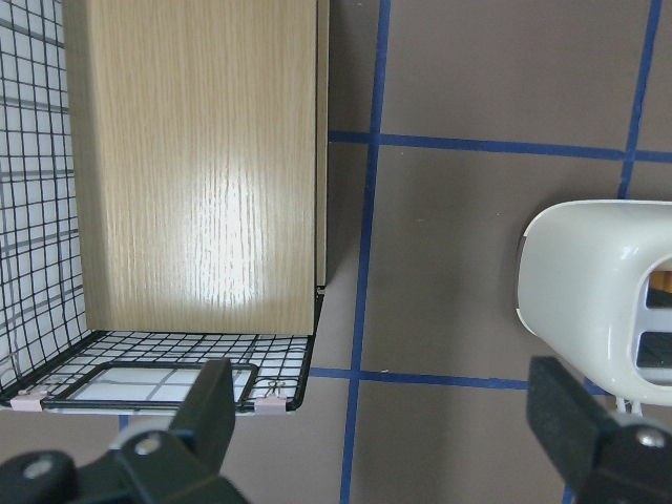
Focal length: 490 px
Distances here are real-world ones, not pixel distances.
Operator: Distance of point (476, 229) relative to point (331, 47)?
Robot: 8.6 inches
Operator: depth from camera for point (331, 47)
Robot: 17.7 inches
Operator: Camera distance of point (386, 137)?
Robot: 18.2 inches
